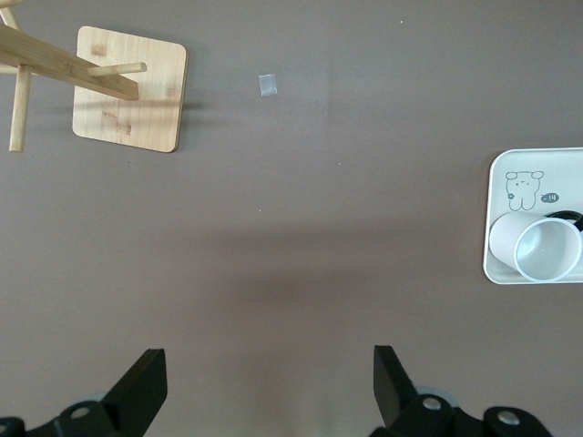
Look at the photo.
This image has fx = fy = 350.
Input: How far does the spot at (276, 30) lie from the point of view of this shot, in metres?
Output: 0.518 m
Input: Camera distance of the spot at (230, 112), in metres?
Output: 0.541 m
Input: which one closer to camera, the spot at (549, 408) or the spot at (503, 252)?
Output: the spot at (503, 252)
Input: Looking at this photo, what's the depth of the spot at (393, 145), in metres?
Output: 0.547 m
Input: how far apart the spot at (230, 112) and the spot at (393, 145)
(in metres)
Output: 0.257 m
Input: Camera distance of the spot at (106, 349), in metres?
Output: 0.619 m
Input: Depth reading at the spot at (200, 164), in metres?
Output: 0.556 m
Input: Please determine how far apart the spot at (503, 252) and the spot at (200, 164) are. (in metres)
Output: 0.482 m
